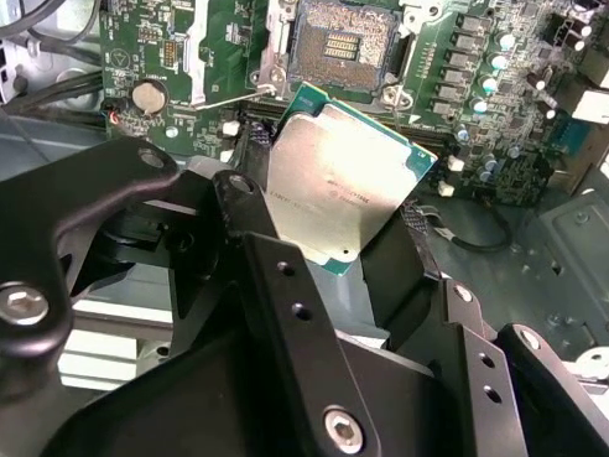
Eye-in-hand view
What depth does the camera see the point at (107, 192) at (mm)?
89 mm
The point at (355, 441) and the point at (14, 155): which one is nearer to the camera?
the point at (355, 441)
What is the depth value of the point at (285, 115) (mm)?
139 mm
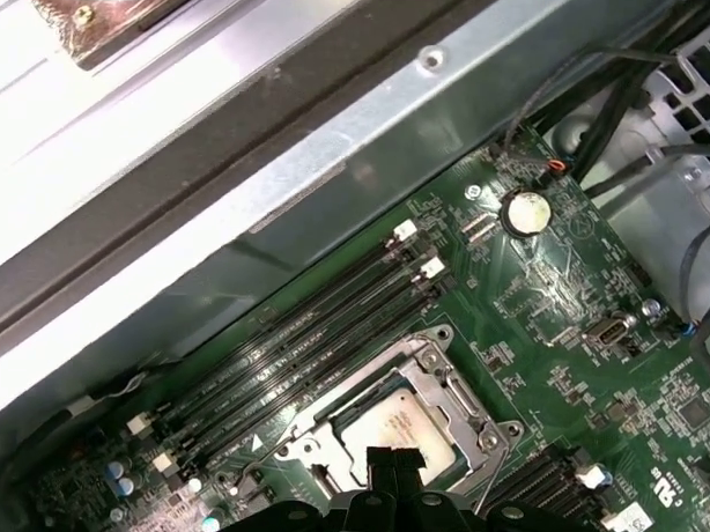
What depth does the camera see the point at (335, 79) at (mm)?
73 mm
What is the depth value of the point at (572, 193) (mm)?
221 mm
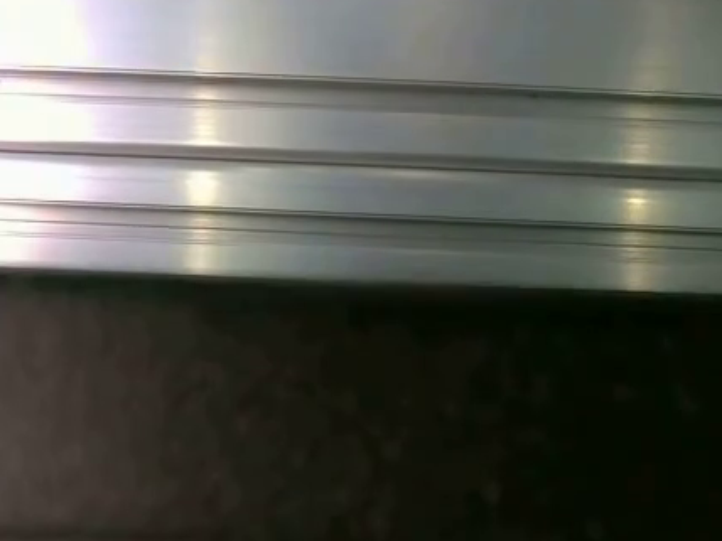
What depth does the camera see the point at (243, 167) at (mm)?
204 mm
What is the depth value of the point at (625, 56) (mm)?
199 mm
